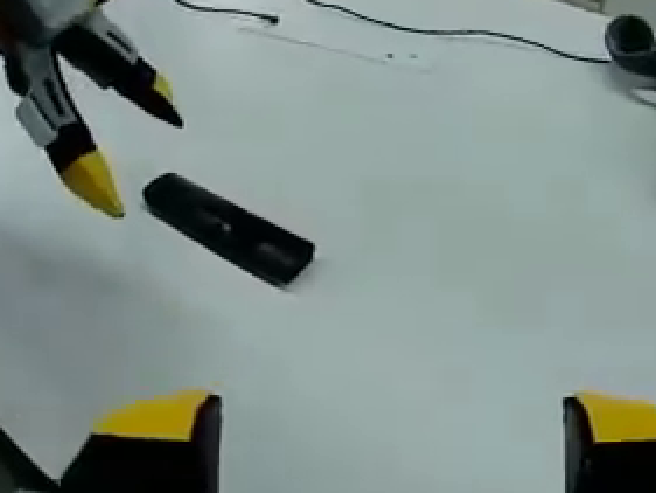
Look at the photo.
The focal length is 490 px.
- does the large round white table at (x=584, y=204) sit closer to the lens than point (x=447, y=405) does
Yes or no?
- no
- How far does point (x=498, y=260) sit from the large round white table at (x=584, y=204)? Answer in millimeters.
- Roughly 124 millimeters in a straight line.
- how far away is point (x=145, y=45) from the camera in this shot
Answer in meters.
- About 0.623 meters.
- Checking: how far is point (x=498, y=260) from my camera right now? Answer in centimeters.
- 35.1 centimeters from the camera.
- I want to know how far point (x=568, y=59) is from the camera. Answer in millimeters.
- The depth is 654 millimeters.
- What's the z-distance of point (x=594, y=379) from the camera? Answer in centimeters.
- Maybe 27.4 centimeters.
